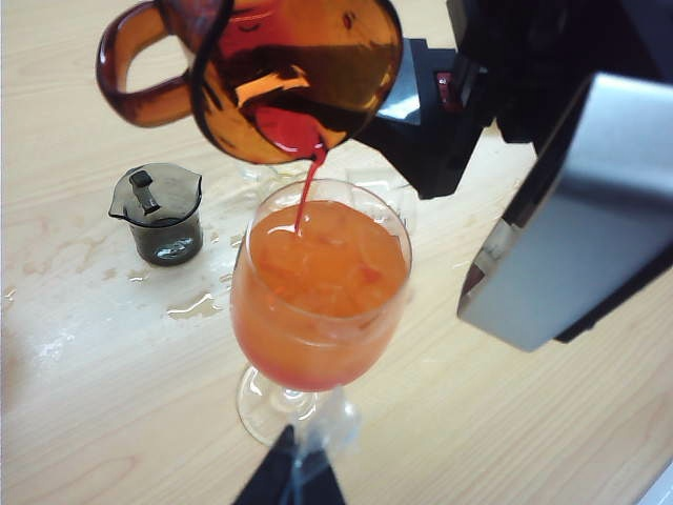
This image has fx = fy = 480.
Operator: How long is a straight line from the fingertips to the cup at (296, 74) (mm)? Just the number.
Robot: 104
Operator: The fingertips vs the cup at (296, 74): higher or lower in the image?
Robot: lower
